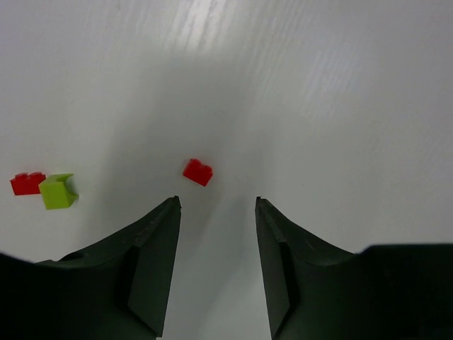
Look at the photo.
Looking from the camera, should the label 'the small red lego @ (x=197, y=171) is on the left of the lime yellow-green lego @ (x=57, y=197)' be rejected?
yes
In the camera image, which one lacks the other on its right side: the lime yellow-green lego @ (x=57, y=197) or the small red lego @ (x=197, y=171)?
the small red lego
